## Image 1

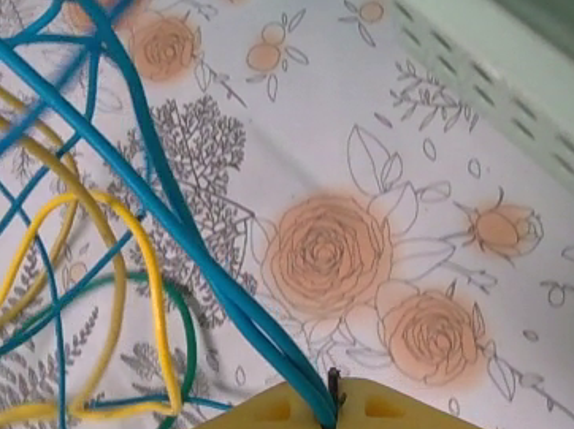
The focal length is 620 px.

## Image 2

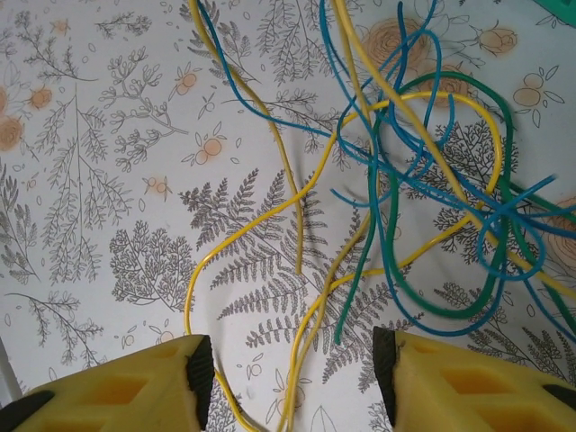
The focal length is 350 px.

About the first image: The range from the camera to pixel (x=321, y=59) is 218 mm.
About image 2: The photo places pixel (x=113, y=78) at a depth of 266 mm.
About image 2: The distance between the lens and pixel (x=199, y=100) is 241 mm.
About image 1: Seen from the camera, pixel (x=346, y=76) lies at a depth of 213 mm.
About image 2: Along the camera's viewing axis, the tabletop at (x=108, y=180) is 244 mm out.
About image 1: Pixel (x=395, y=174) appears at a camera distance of 199 mm.
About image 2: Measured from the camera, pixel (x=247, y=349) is 193 mm away.
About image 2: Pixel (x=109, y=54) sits 274 mm from the camera.
